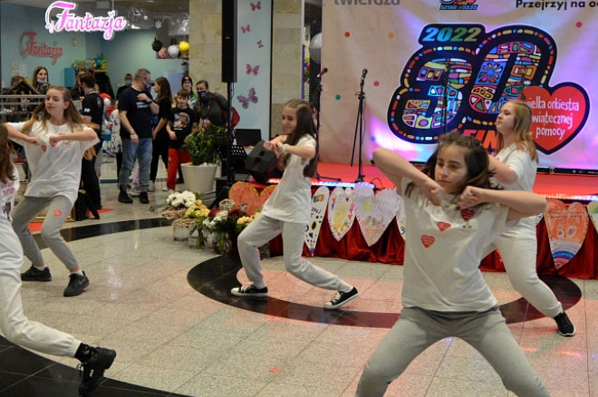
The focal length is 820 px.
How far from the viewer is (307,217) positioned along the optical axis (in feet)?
18.9

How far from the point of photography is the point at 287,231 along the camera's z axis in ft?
18.7

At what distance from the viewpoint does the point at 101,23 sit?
52.1 ft

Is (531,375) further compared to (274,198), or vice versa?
(274,198)

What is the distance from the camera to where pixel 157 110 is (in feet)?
36.9

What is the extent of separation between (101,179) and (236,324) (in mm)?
8648

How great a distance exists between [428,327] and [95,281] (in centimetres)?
395

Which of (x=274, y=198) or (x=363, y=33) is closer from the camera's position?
(x=274, y=198)

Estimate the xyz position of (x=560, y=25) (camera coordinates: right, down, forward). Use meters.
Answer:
(3.45, -2.28, 10.86)

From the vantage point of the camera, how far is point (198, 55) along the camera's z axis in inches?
587

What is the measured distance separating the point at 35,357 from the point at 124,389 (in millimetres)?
804

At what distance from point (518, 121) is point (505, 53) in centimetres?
628

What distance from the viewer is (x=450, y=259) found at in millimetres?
3332

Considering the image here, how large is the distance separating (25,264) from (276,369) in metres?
3.52

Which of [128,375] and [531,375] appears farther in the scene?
[128,375]

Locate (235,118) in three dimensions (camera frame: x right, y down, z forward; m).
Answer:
(-1.12, -1.40, 14.25)

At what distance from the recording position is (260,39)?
14.5m

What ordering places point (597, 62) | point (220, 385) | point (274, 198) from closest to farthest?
point (220, 385), point (274, 198), point (597, 62)

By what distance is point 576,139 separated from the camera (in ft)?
35.7

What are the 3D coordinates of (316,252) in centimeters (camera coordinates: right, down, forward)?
(17, 53, 796)

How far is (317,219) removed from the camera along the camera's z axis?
7919 millimetres

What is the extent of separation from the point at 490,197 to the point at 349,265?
14.6 feet

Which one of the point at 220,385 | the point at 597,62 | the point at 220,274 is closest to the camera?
the point at 220,385
